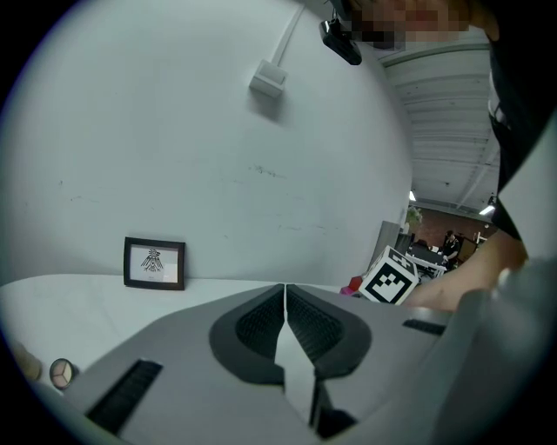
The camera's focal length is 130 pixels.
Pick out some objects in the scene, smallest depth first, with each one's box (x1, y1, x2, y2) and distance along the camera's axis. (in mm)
white fiducial marker cube: [359, 246, 419, 305]; 149 mm
red object: [348, 276, 363, 291]; 350 mm

